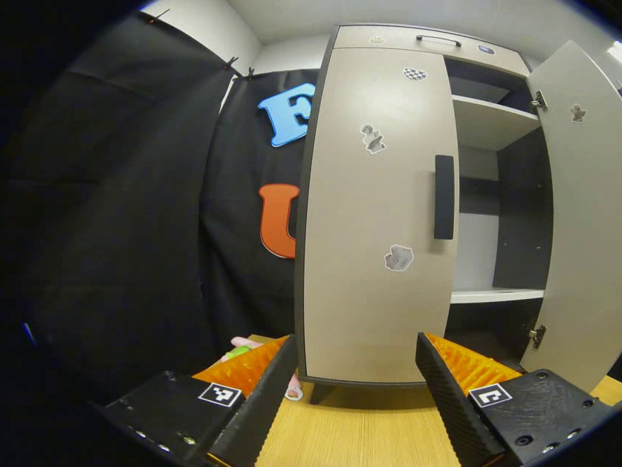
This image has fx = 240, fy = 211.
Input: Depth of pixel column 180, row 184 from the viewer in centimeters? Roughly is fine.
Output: It's about 67 cm away.
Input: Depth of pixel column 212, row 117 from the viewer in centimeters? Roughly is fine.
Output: It's about 74 cm away.
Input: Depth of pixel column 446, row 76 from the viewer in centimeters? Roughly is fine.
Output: It's about 30 cm away.
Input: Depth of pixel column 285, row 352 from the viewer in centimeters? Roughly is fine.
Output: It's about 13 cm away.
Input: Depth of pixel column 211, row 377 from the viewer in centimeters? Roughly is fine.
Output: It's about 9 cm away.
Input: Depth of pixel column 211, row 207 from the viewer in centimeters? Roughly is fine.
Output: It's about 79 cm away.
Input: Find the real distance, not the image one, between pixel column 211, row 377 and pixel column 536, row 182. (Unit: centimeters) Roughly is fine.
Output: Roughly 60 cm.
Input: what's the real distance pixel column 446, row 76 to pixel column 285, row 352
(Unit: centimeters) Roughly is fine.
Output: Approximately 53 cm.
